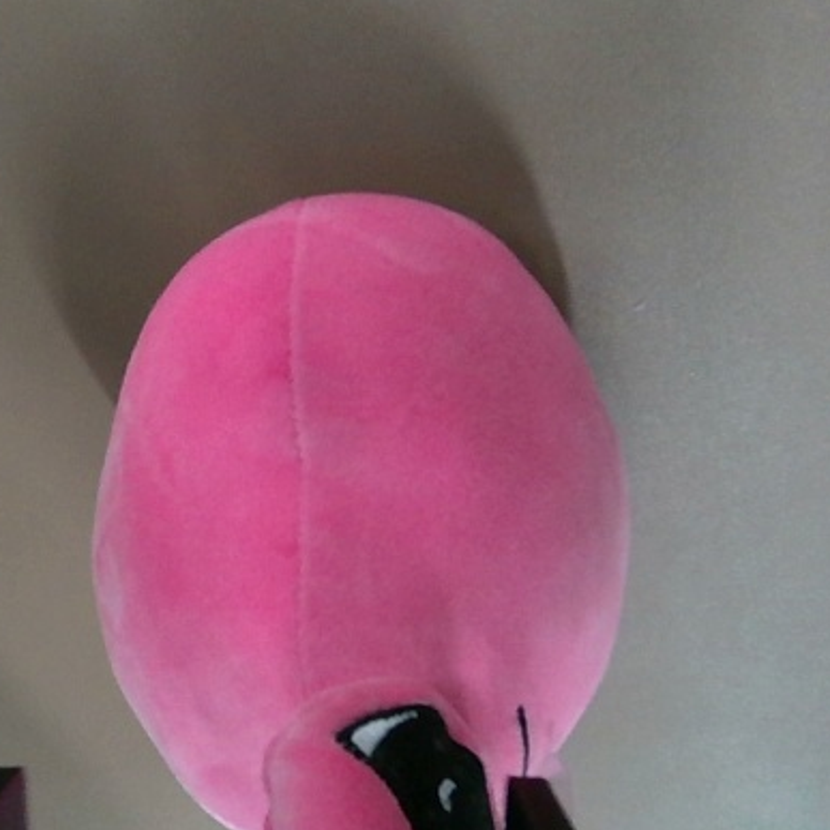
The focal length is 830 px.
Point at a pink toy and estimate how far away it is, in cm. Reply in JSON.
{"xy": [361, 509], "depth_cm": 15.6}
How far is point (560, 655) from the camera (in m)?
0.174
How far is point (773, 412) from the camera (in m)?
0.245
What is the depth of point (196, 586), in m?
0.163
